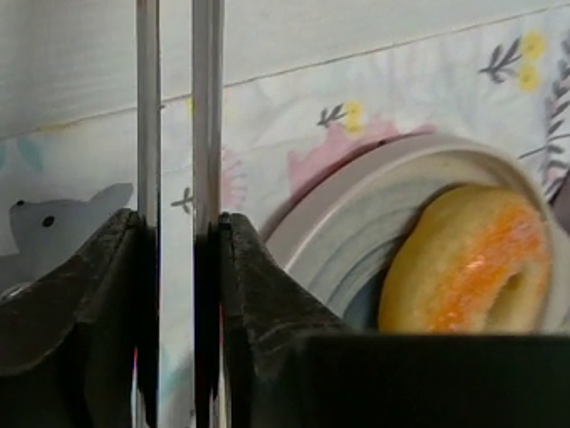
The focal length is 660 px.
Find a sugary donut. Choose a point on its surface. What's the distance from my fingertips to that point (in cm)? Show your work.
Where the fingertips would meet: pixel (181, 228), depth ≈ 14.9 cm
Sugary donut: pixel (470, 272), depth ≈ 25.8 cm
Forward = object depth − fingertip depth = 25.8 − 14.9 = 10.9 cm
Right of the fingertips ≈ 11.0 cm
Down from the fingertips ≈ 3.0 cm
Total distance = √(forward² + right² + down²) = √(10.9² + 11.0² + 3.0²) = 15.8 cm
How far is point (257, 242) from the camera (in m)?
0.120
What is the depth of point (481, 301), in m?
0.261
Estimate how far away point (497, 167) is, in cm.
28.6
